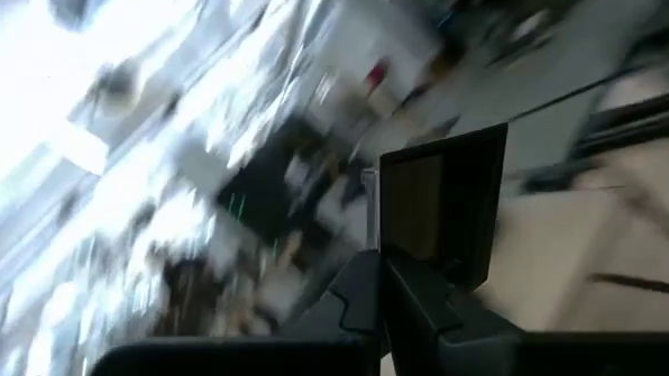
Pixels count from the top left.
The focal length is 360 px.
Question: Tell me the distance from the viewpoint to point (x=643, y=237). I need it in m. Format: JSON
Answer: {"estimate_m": 0.395}

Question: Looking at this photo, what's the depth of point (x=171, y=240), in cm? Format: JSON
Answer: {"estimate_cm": 320.6}

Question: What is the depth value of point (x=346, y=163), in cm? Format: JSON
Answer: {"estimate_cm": 338.0}

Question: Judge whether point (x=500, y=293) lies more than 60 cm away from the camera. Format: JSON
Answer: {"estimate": false}

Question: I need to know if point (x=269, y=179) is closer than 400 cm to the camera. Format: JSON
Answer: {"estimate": true}

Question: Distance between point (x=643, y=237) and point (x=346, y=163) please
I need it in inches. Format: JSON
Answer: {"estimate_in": 118.4}

